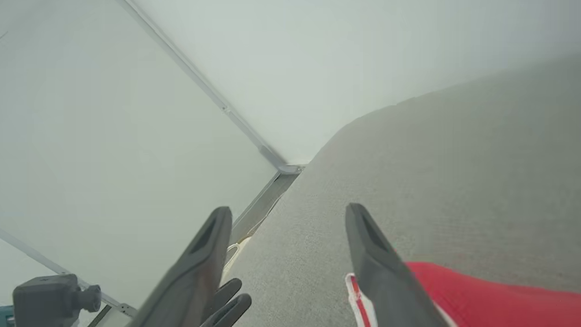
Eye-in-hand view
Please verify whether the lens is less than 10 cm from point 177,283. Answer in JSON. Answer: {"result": true}
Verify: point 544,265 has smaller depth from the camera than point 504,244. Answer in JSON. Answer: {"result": true}
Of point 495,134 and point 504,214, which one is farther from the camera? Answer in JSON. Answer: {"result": "point 495,134"}
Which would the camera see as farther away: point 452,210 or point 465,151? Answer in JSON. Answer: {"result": "point 465,151"}
